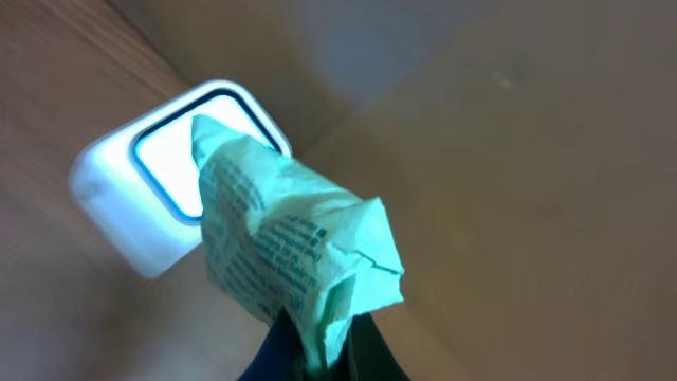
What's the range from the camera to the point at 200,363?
Somewhere near 25.1 centimeters.
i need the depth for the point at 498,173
Approximately 26.3 centimeters.
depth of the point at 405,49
It's about 23.6 centimeters away.
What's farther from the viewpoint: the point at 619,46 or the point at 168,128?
Looks like the point at 168,128.
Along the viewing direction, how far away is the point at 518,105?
Roughly 22.4 centimeters.
